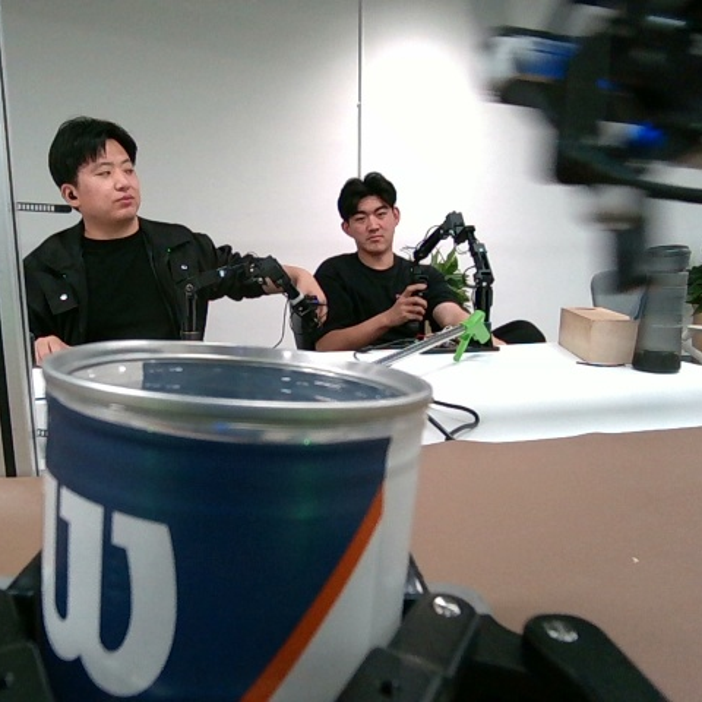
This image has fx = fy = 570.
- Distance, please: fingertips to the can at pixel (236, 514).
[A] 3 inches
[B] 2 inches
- A
